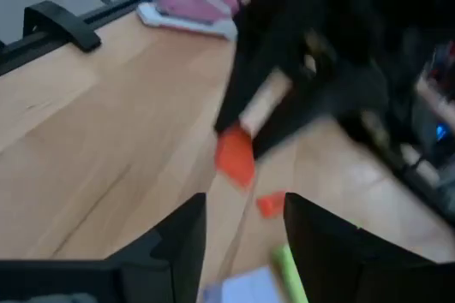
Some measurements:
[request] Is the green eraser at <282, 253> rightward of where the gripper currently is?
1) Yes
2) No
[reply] 1)
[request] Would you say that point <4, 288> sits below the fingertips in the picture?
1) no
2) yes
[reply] 2)
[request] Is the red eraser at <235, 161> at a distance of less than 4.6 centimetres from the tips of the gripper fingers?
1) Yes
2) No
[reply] 1)
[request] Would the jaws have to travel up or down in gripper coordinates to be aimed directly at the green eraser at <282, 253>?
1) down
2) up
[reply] 1)
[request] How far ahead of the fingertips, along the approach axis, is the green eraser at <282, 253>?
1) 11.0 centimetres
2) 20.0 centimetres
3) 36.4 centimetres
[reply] 1)
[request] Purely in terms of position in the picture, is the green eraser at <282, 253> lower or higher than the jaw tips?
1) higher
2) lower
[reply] 2)
